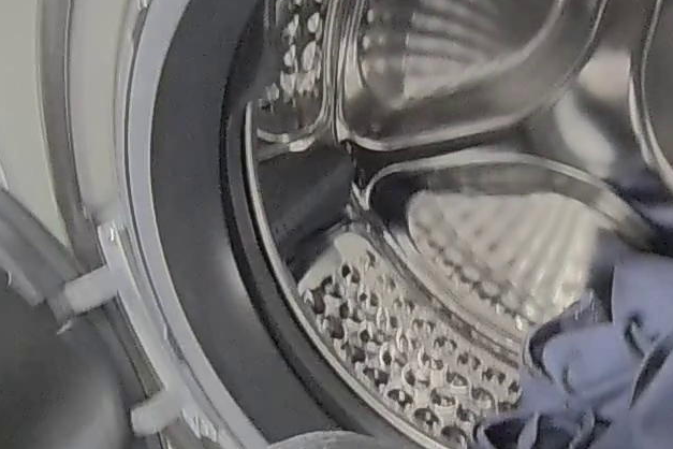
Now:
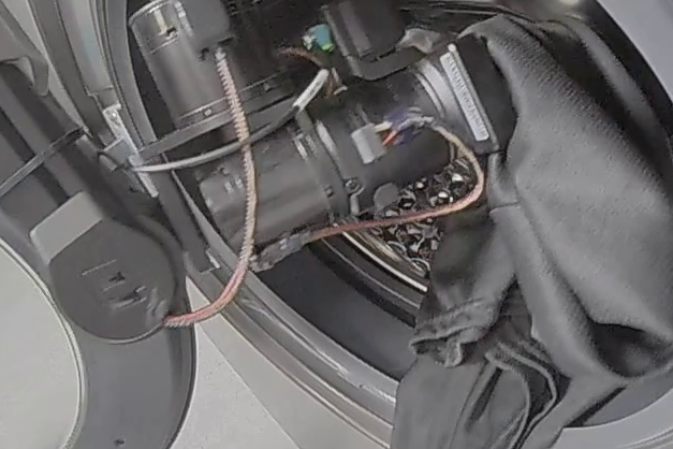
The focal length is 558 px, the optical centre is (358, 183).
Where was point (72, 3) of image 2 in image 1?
[84, 93]
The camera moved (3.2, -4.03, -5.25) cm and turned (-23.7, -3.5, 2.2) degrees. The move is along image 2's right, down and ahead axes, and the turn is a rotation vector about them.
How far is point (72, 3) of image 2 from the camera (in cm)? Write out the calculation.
Match in image 1: (84, 93)
Lens distortion: too large to triangulate
Estimated depth: about 26.6 cm
